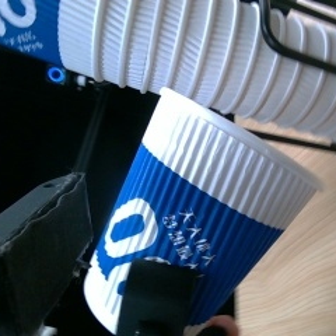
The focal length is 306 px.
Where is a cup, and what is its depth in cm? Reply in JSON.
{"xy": [192, 224], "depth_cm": 9.0}
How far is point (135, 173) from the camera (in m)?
0.102
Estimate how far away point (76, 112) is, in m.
1.301
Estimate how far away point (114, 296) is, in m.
0.100
